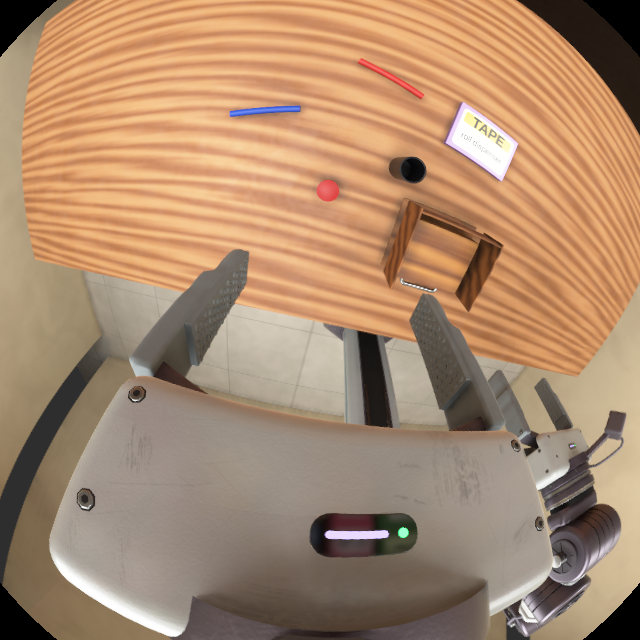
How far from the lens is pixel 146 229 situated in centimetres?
50.7

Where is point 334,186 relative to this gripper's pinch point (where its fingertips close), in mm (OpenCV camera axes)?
(19, -236, 285)

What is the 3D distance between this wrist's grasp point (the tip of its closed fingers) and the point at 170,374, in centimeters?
10.4

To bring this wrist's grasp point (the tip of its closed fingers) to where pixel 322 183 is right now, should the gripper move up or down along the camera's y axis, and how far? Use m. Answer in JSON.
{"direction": "up", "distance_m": 0.242}

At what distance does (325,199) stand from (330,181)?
0.124 ft

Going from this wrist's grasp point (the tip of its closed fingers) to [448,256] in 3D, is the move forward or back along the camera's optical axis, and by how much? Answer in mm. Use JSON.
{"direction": "forward", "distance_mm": 303}

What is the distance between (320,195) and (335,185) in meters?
0.035

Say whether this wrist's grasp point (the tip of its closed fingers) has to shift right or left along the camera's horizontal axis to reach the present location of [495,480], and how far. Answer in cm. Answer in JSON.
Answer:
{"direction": "right", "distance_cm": 3.2}

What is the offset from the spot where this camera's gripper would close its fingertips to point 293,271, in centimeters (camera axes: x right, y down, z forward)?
(-7.0, -9.3, 42.4)

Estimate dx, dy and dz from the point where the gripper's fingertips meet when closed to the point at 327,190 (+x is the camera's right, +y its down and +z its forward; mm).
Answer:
(5, -228, 289)

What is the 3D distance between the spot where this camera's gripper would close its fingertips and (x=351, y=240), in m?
0.407

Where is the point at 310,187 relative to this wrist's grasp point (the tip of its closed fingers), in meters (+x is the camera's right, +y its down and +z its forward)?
(-0.028, -0.248, 0.310)

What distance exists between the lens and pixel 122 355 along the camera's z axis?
2046 mm

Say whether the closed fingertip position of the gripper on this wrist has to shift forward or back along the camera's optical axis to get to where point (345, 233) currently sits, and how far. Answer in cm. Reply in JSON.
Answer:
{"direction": "forward", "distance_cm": 36.4}

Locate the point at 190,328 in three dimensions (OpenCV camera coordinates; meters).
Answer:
(-0.045, 0.003, 0.078)

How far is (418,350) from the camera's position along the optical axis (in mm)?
1750

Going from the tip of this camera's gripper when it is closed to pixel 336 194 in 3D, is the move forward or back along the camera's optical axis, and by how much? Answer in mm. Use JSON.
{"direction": "forward", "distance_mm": 295}

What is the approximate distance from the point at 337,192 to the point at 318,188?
37mm

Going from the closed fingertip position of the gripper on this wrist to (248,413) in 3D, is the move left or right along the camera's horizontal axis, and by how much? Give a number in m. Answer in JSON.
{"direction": "left", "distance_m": 0.023}

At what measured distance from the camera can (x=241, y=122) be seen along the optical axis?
1.219 feet
